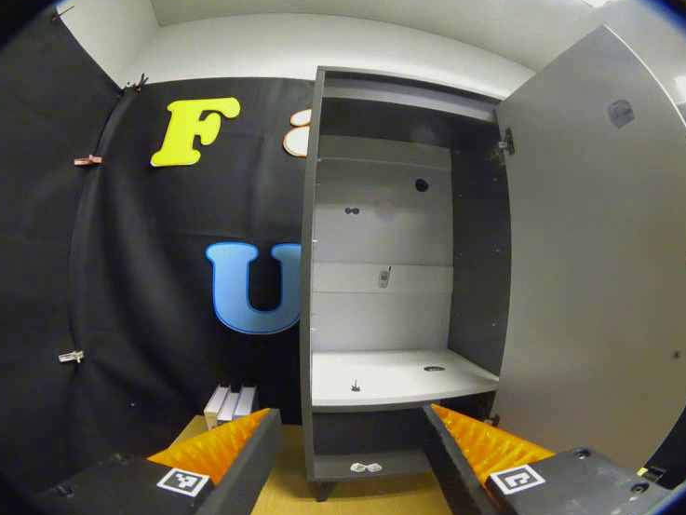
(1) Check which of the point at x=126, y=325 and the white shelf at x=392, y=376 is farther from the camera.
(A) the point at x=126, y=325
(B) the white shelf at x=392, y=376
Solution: A
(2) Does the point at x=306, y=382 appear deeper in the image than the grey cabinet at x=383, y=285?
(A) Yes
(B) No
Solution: B
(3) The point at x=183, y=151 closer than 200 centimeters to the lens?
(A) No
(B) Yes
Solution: B
